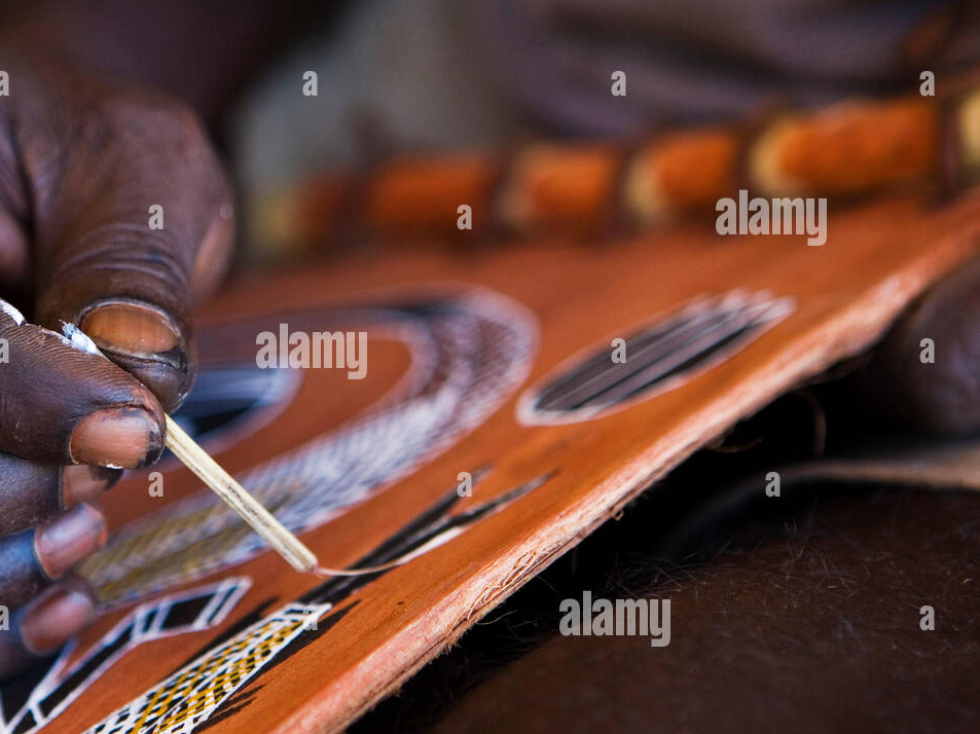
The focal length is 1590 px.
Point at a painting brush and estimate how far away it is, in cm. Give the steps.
Location: (217, 477)
Endpoints: (62, 325), (316, 571)
Apparent size = √((316 − 62)² + (571 − 325)²) = 354 px
Actual size ≈ 5.4 cm
Distance from the camera = focal length × actual size / apparent size = 1590 × 5.4 / 354 = 24.3 cm
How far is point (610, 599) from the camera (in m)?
0.224
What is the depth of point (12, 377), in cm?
22.6
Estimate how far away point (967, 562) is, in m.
0.229
